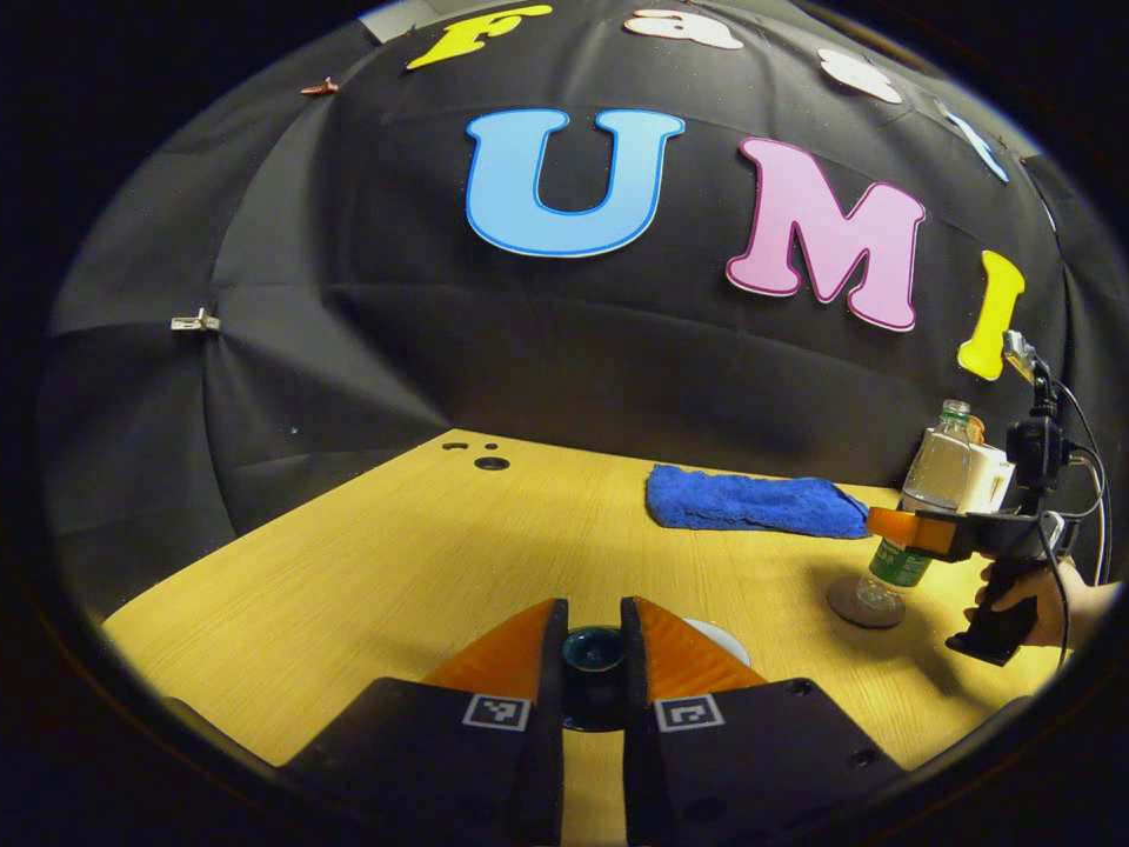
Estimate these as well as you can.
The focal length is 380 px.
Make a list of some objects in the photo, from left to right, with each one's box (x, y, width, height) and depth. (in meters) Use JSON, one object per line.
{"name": "blue letter U", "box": [467, 109, 217, 149], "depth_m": 0.454}
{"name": "blue towel", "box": [647, 465, 222, 74], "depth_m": 0.463}
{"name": "brown round coaster", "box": [827, 574, 77, 55], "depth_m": 0.280}

